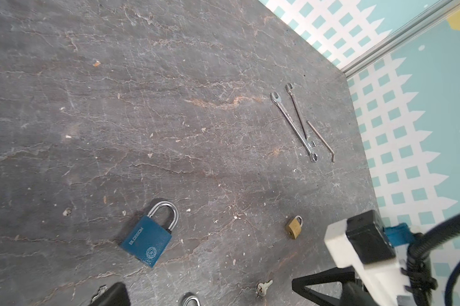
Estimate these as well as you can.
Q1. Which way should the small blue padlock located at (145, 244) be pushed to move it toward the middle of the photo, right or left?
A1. right

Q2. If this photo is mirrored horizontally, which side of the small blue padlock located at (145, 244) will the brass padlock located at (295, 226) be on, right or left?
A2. left

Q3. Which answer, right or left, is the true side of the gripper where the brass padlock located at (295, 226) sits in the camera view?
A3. right

